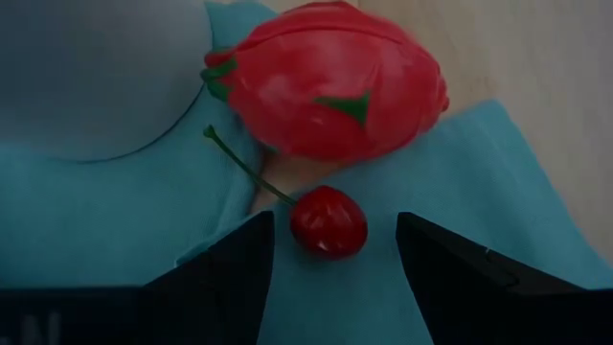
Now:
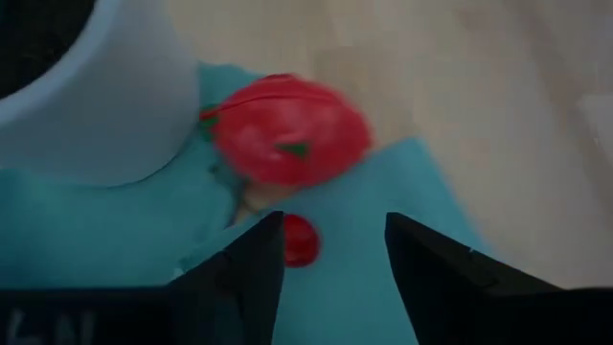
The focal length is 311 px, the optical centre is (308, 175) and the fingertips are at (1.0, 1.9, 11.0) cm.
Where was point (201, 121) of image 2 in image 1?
[211, 68]
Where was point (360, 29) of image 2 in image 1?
out of view
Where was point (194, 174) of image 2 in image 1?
[201, 145]
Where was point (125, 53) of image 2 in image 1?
out of view
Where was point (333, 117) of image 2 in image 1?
[400, 60]
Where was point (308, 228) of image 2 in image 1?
[355, 213]
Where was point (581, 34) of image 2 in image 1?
out of view
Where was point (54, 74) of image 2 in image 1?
out of view
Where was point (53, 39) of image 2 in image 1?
out of view
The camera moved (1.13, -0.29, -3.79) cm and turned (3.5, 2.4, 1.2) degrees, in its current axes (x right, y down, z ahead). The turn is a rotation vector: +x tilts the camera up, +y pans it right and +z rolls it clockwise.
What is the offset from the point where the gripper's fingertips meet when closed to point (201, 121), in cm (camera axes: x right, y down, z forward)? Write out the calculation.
Match in image 1: (211, 68)
Lens distortion: small
Corrected for the turn = (211, 68) rotated by (-3.5, -2.4, -1.2) degrees = (196, 90)
Shift in y = 90 − 121 = -31 px
Pixels from centre = 90 − 175 = -85 px
Depth = (focal length × move down − pixels from centre × move ahead) ÷ shift = (311 × (-0.29) − (-85) × (-3.79)) ÷ (-31) = (-90.19 − 322.15) ÷ (-31) = -412.34 ÷ (-31) = 13.3 cm
Right of the camera = (x − centre x) × depth ÷ focal length = (201 − 308) × 13.3 ÷ 311 = -4.6 cm
Down from the camera = (y − centre y) × depth ÷ focal length = (121 − 175) × 13.3 ÷ 311 = -2.3 cm
Offset = (right, down, depth) − fingertips = (-4.6, -2.3, 13.3) − (1.0, 1.9, 11.0) = (-5.6, -4.2, 2.3) cm
If I closed now, would that point be between the fingertips? no
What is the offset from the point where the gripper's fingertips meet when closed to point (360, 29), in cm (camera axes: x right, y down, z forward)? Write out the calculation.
Match in image 1: out of view, so can't triangulate
Estimated depth ≈ 18.4 cm
Right of the camera = (x − centre x) × depth ÷ focal length = (360 − 308) × 18.4 ÷ 311 = 3.1 cm
Down from the camera = (y − centre y) × depth ÷ focal length = (29 − 175) × 18.4 ÷ 311 = -8.6 cm
Offset = (right, down, depth) − fingertips = (3.1, -8.6, 18.4) − (1.0, 1.9, 11.0) = (2.1, -10.5, 7.4) cm
If I closed now, would that point be between the fingertips? no
